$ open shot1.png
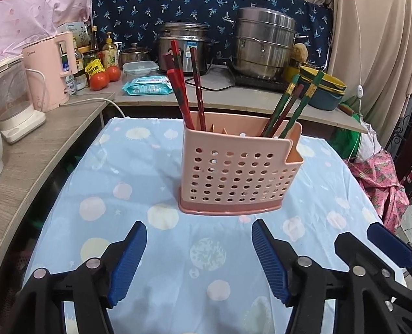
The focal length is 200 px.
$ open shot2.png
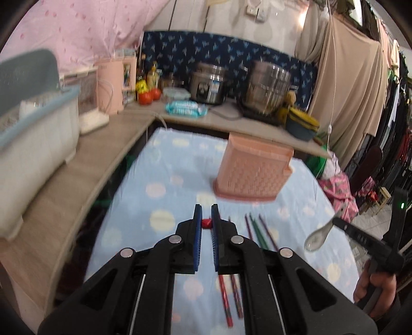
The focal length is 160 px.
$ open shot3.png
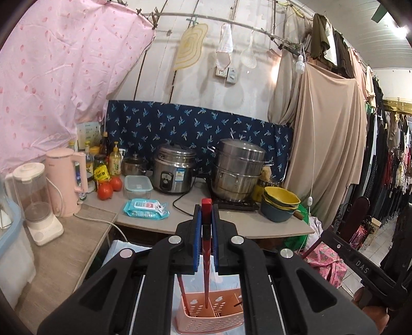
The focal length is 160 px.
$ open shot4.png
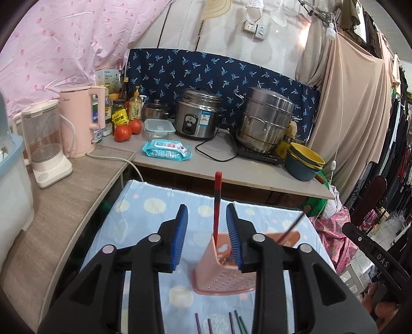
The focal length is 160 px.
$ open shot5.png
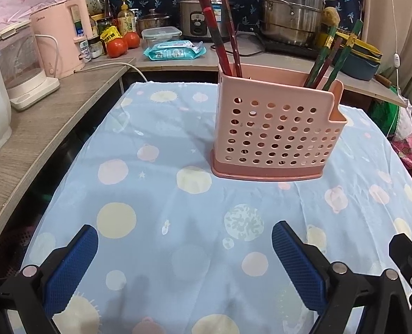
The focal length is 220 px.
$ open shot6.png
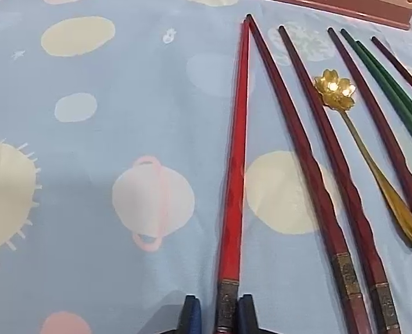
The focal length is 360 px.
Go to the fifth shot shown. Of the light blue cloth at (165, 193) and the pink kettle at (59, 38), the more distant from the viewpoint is the pink kettle.
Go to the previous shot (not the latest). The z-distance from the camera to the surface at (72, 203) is 26cm.
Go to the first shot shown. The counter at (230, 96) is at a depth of 69cm.
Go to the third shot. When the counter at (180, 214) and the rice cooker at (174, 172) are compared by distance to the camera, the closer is the counter.
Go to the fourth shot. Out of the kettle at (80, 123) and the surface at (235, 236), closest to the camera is the surface at (235, 236).
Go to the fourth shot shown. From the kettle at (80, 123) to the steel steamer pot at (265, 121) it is 78cm.
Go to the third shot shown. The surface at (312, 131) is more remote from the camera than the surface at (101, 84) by 28cm.
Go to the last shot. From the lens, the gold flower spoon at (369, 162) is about 18cm away.
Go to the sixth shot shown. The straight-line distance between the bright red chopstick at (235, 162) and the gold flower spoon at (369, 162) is 7cm.
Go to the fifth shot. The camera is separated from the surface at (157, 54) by 61cm.
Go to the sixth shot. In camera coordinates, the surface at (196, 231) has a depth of 14cm.
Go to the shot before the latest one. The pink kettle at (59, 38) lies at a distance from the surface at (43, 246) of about 56cm.
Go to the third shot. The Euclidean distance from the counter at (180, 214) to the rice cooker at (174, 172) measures 24cm.
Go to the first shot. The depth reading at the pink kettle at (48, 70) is 41cm.
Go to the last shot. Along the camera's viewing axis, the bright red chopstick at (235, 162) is 16cm out.
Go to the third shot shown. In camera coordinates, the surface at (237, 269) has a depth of 6cm.
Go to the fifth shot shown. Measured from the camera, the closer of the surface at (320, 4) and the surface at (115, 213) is the surface at (115, 213).
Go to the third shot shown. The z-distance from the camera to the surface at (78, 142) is 74cm.
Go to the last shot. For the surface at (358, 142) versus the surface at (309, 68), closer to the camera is the surface at (358, 142).
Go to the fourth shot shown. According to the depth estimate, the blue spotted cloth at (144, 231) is 33cm from the camera.
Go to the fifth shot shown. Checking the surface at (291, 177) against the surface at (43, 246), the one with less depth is the surface at (43, 246).
